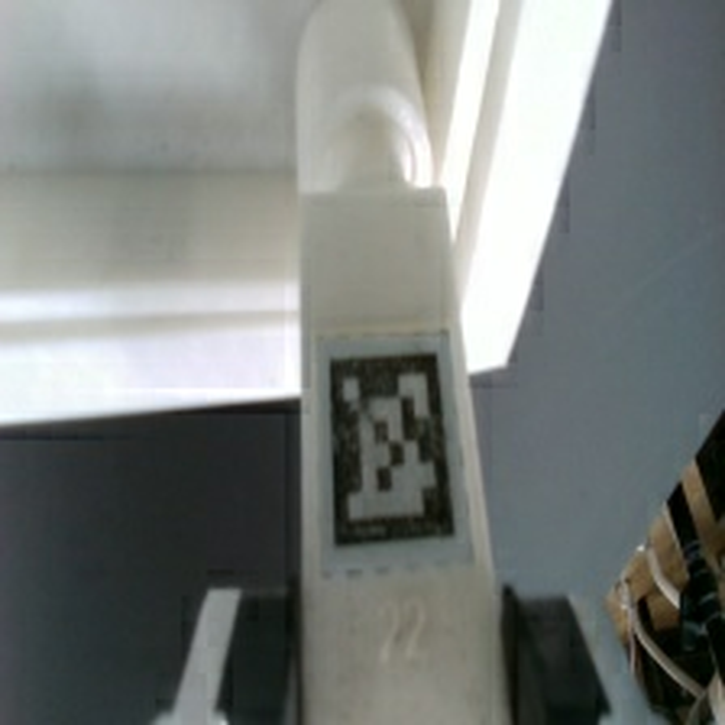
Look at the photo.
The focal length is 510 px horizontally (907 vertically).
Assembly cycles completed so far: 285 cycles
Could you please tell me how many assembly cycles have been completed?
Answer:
So far, 285 assembly cycles have been completed.
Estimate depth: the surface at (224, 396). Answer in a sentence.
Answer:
It's roughly 15.0cm from the lens.
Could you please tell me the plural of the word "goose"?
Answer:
Geese.
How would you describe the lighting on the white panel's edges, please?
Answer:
Very bright and overexposed.
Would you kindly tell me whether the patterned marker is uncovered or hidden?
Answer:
The marker is uncovered and fully in view.
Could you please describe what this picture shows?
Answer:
A pale, leg-like piece with a black-and-white square-patterned marker on it sits between two dark gripper fingers, with a white panel behind it and something woven at the right edge.
